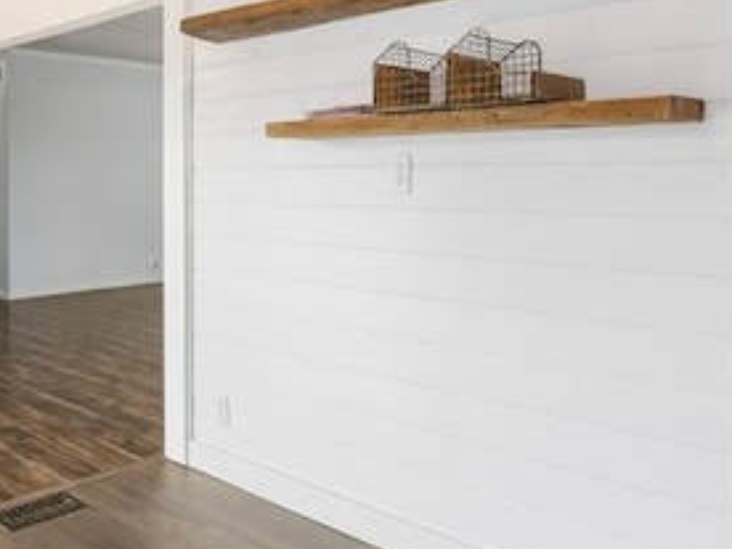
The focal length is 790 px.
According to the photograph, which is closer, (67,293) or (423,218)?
(423,218)

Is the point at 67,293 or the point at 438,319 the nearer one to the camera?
the point at 438,319

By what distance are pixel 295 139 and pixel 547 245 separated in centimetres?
111

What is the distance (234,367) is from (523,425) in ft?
4.62

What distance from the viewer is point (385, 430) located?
288 centimetres

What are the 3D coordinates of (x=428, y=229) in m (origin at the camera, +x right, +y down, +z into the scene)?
(0.21, -0.16, 2.66)

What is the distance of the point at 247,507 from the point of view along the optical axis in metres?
3.24

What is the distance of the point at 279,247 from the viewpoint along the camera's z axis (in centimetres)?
319

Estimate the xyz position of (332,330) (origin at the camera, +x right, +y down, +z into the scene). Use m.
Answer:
(-0.13, 0.20, 3.03)

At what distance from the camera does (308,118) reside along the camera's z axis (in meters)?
2.80

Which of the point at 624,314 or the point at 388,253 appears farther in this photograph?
the point at 388,253

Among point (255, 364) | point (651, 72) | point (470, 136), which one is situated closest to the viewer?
point (651, 72)

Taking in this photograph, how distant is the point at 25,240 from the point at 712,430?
7.70 meters

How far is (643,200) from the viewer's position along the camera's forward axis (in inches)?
85.2

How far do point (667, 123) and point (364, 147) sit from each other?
1111mm

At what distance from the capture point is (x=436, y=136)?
2.60 meters

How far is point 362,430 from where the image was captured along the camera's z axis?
9.73ft

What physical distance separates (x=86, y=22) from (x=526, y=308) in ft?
11.4

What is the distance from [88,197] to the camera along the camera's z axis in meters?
8.82

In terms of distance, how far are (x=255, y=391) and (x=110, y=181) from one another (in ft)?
20.9

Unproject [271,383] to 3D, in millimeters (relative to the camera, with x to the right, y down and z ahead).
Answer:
(-388, 429, 3288)

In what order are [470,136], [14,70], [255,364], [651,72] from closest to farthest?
[651,72] → [470,136] → [255,364] → [14,70]

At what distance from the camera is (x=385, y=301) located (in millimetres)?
2820
